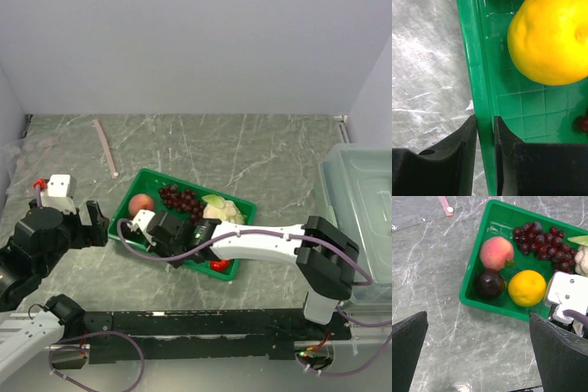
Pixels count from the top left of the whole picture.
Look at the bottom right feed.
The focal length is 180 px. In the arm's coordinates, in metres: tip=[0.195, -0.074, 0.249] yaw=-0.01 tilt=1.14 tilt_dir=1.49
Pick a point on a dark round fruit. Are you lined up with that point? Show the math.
Dark round fruit: pixel (489, 283)
Where the gripper would land, going straight down: (462, 330)
Gap right in the image ≈ 0.045 m
Gap up in the image ≈ 0.086 m
Image right, in the arm's axes = (cos(yaw), sin(yaw)) = (cos(-0.01), sin(-0.01)) = (1.000, -0.010)
Image up, in the arm's axes = (-sin(yaw), cos(yaw)) = (0.010, 1.000)
Move = gap right × image right + gap up × image up = 0.045 × (1.000, -0.010) + 0.086 × (0.010, 1.000) = (0.046, 0.086) m
New position = tip + move = (0.195, -0.074) + (0.046, 0.086) = (0.241, 0.012) m
Length of the move = √(0.046² + 0.086²) = 0.098 m
Lined up (within 0.02 m)? 0.098 ≥ 0.02, so no
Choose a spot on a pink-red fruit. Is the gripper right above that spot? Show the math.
Pink-red fruit: pixel (496, 252)
Where the gripper would land, going straight down: (462, 330)
Gap right in the image ≈ 0.055 m
Gap up in the image ≈ 0.145 m
Image right, in the arm's axes = (cos(yaw), sin(yaw)) = (cos(-0.01), sin(-0.01)) = (1.000, -0.010)
Image up, in the arm's axes = (-sin(yaw), cos(yaw)) = (0.010, 1.000)
Move = gap right × image right + gap up × image up = 0.055 × (1.000, -0.010) + 0.145 × (0.010, 1.000) = (0.056, 0.144) m
New position = tip + move = (0.195, -0.074) + (0.056, 0.144) = (0.251, 0.070) m
Length of the move = √(0.056² + 0.144²) = 0.155 m
Lined up (within 0.02 m)? 0.155 ≥ 0.02, so no
